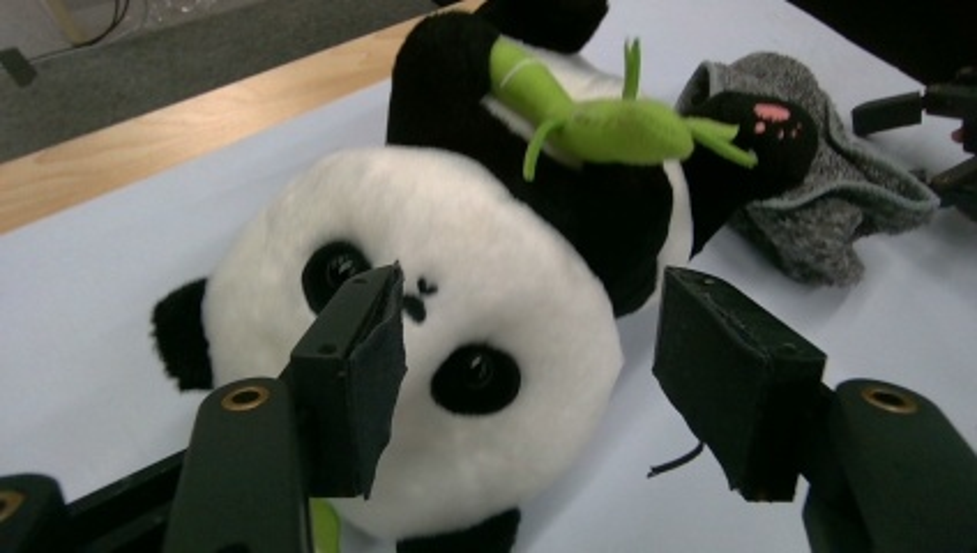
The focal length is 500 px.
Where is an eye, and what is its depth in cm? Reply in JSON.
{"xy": [475, 381], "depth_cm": 15.8}
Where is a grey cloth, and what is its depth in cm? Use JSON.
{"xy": [860, 199], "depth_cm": 25.9}
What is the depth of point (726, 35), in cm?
42.7
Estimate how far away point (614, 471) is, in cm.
22.1
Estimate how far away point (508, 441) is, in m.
0.16
